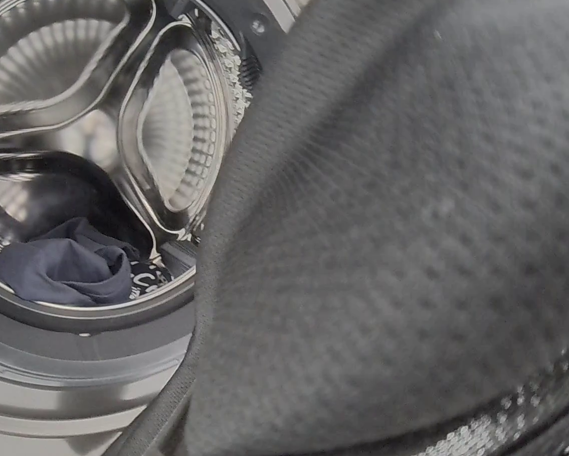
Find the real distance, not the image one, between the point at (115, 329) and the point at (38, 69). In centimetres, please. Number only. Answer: 36.2
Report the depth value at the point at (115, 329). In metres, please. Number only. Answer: 0.201
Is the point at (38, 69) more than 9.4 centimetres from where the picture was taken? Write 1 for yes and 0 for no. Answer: 1
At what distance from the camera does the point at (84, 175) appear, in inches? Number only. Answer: 12.4
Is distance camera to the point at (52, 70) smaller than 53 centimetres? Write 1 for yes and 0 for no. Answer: 1
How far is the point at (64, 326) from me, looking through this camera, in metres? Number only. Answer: 0.166
